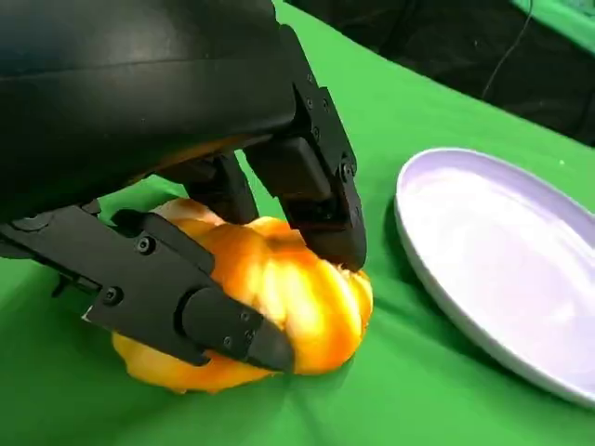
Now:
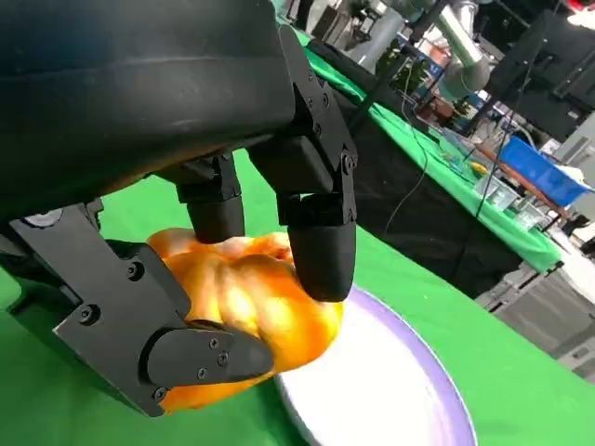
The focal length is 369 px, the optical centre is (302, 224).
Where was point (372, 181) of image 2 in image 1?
[459, 45]
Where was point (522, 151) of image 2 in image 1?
out of view
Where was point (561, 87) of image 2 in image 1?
out of view
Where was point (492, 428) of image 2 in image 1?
out of view
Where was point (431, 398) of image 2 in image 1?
out of view
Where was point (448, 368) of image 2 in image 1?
out of view
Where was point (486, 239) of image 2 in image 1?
out of view
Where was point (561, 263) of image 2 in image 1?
out of view
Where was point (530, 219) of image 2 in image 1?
out of view
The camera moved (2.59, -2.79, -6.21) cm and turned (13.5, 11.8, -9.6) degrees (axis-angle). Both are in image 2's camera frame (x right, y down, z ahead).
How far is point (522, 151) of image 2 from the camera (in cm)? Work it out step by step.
Match in image 1: out of view, so can't triangulate
Depth ≈ 98.3 cm
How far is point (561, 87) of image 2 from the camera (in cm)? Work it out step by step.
Match in image 1: out of view, so can't triangulate
Depth ≈ 192.4 cm
